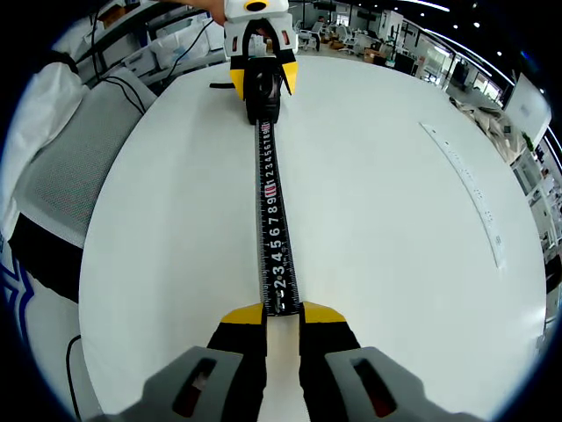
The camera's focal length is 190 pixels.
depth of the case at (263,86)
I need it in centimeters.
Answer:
approximately 18.1 centimeters
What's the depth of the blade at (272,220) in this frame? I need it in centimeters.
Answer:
approximately 14.6 centimeters
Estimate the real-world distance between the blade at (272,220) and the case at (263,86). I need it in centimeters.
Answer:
approximately 16.3 centimeters
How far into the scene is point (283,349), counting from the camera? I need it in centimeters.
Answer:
approximately 11.2 centimeters
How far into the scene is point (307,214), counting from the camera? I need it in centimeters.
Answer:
approximately 16.4 centimeters
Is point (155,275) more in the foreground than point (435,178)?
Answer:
yes
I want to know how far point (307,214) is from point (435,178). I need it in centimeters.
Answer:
approximately 19.8 centimeters
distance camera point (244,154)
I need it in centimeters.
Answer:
approximately 20.1 centimeters
